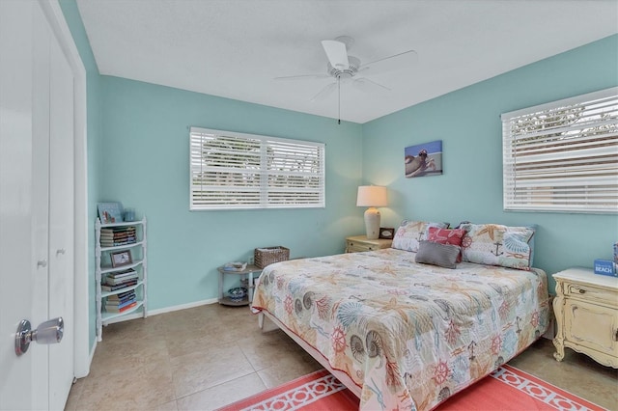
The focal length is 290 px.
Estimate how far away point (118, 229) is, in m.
2.99
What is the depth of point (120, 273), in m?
2.96
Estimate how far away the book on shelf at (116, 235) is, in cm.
288.3
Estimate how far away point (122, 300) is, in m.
2.90
